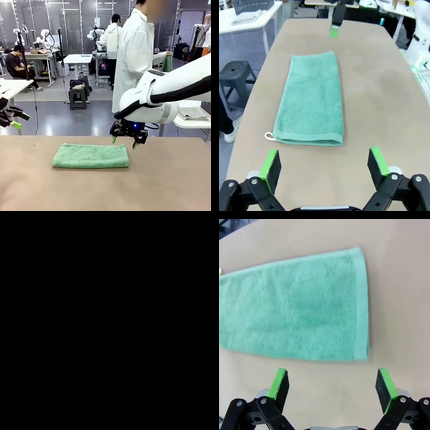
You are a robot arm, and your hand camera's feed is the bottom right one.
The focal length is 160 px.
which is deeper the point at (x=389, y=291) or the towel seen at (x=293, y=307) The towel seen at (x=293, y=307)
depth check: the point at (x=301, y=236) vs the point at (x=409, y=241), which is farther The point at (x=301, y=236)
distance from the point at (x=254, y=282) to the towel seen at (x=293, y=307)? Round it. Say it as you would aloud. Ten centimetres
